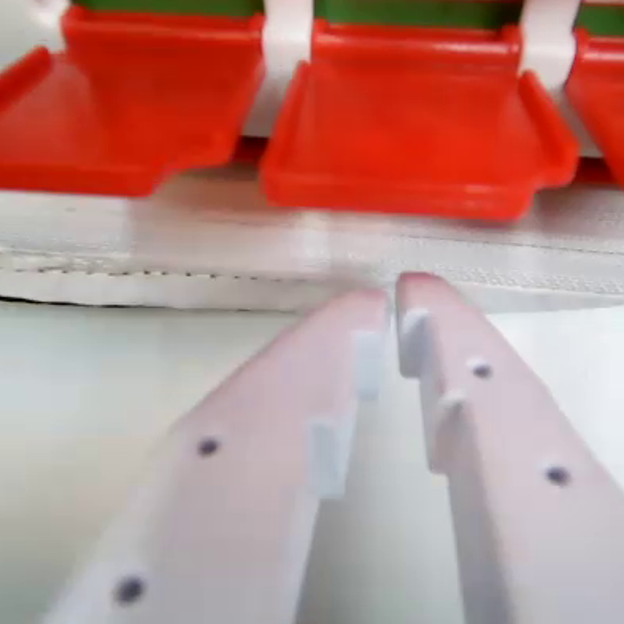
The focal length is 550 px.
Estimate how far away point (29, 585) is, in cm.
10.4
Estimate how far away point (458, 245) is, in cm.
9.1
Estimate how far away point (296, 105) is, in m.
0.061
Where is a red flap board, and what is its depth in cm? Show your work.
Location: (416, 121)
Opposite edges: (279, 117), (565, 124)
Size in pixels = sqrt((565 - 279)^2 + (124 - 117)^2) = 286 px
True size ≈ 2.9 cm
Distance from the camera = focal length * true size / size in pixels = 550 * 2.9 / 286 = 5.6 cm
